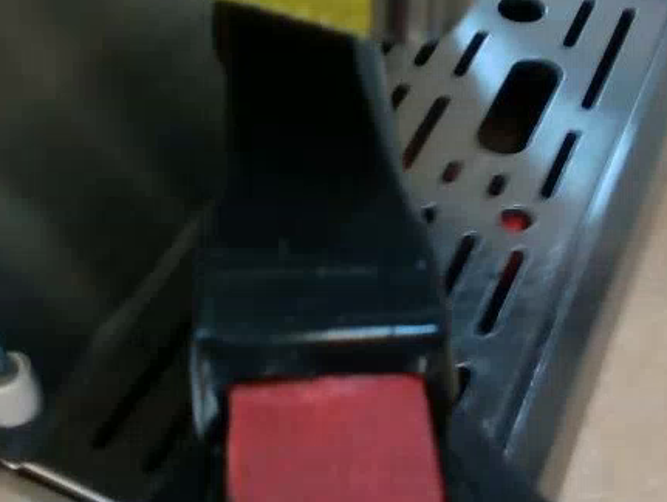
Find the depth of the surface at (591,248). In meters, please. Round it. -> Approx. 0.29 m
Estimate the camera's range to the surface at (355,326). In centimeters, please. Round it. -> Approx. 9 cm
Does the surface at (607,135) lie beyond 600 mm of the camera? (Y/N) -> N
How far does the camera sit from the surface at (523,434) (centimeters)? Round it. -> Approx. 25 cm
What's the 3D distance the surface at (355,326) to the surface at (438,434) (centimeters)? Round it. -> Approx. 2 cm
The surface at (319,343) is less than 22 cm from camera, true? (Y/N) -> Y
